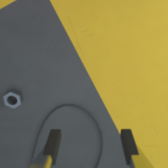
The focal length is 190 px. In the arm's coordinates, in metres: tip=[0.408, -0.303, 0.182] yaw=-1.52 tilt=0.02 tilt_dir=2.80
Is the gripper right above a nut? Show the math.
Nut: at (12, 102)
Spot straight below the gripper: (91, 70)
Error right in the picture: about -0.129 m
Error up in the picture: about -0.054 m
Picture right, in the arm's axes = (cos(yaw), sin(yaw)) = (cos(-1.52), sin(-1.52)) = (0.051, -0.999)
Picture up, in the arm's axes = (-sin(yaw), cos(yaw)) = (0.999, 0.051)
Move = error right * picture right + error up * picture up = -0.129 * (0.051, -0.999) + (-0.054) * (0.999, 0.051) = (-0.061, 0.126) m
Target = tip + move = (0.408, -0.303) + (-0.061, 0.126) = (0.347, -0.177) m
Distance to move = sqrt((-0.061)^2 + 0.126^2) = 0.140 m
Lined up (within 0.02 m)? 0.140 >= 0.02, so no
